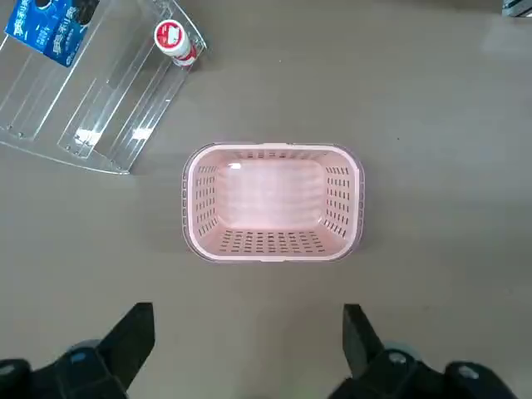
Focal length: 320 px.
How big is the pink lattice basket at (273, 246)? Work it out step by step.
Real size ≈ 30.1 cm
Edge pixels: (181, 202), (363, 202)
Apparent size = 363 − 181 = 182 px
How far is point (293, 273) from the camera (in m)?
0.729
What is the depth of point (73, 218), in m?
0.705
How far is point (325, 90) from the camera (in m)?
0.683
